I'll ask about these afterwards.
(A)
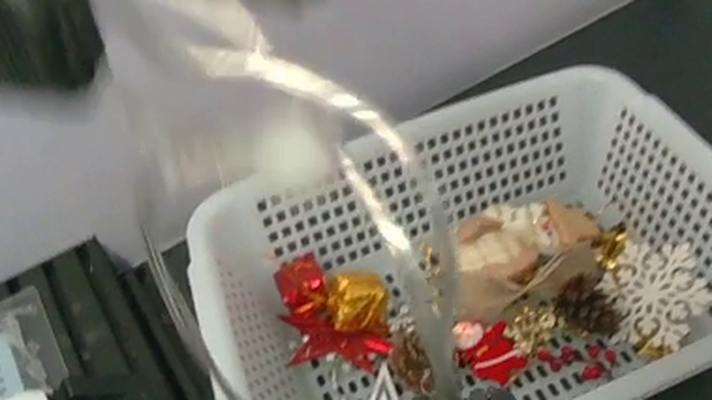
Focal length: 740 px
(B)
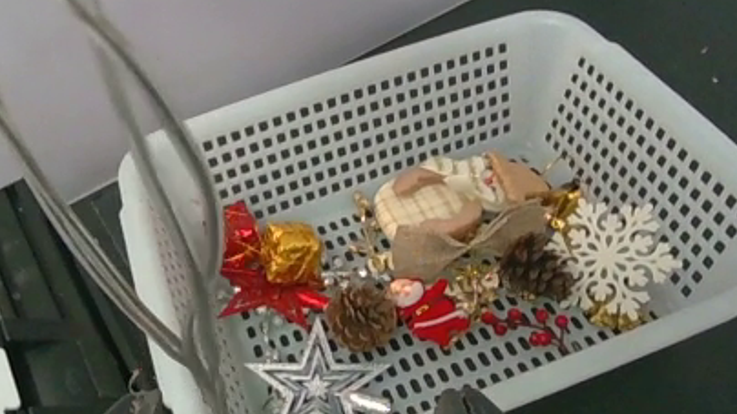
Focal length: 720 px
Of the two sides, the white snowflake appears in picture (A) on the right.
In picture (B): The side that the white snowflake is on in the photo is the right.
